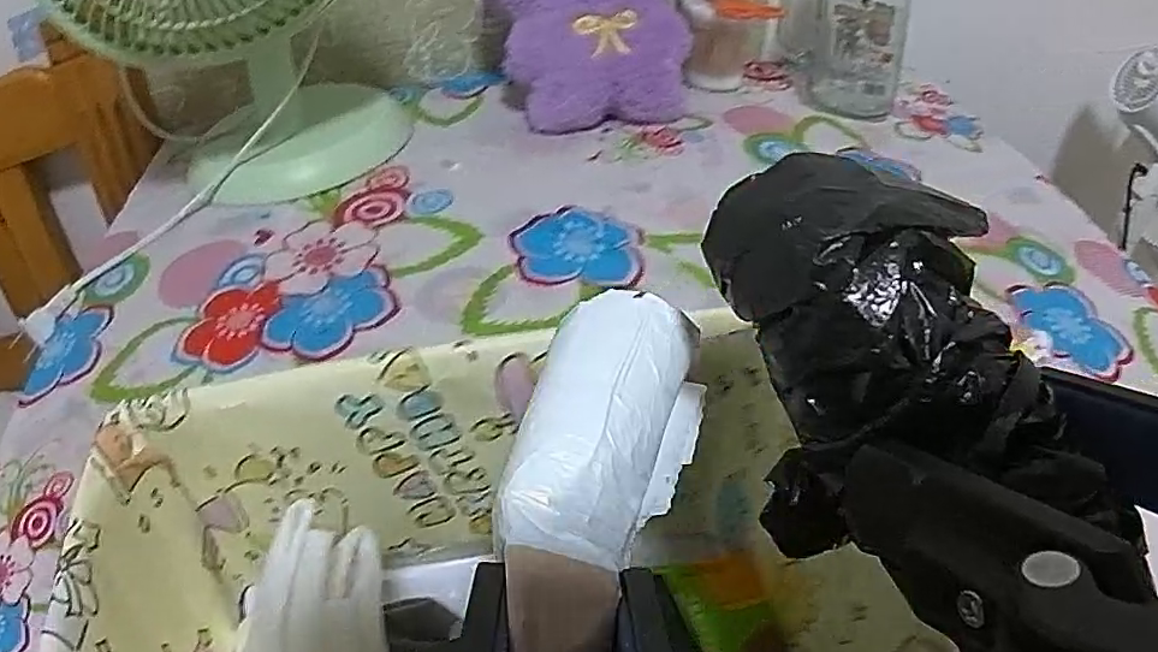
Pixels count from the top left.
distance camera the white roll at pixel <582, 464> That's 12.4 centimeters.
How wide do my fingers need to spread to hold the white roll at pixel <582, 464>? 2.6 centimeters, roughly.
